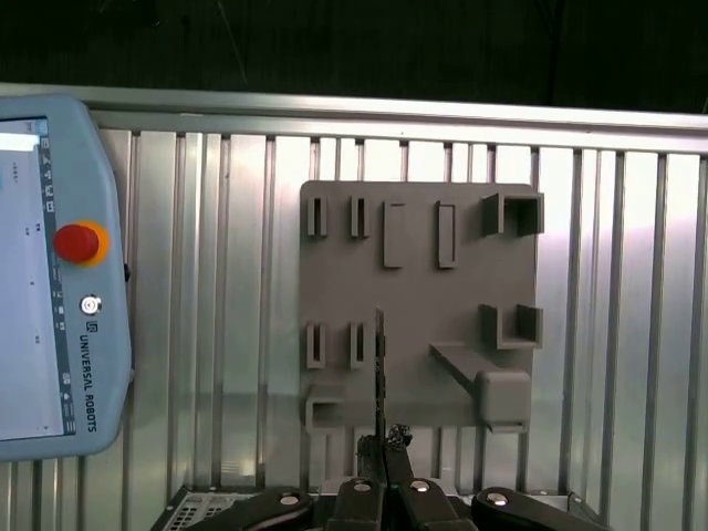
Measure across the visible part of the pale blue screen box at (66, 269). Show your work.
Real span ≈ 28.9 cm
Edges: (66, 96), (66, 456)
Apparent span = 456 − 96 = 360 px
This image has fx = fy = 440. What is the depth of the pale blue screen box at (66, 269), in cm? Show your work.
Distance = focal length × real span ÷ apparent span = 440 × 28.9 ÷ 360 = 35.3 cm
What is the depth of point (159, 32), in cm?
117.1
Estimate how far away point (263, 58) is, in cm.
117.7
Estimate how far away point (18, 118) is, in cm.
34.4
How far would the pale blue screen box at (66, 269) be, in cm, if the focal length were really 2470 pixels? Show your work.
Distance = focal length × real span ÷ apparent span = 2470 × 28.9 ÷ 360 = 198.3 cm
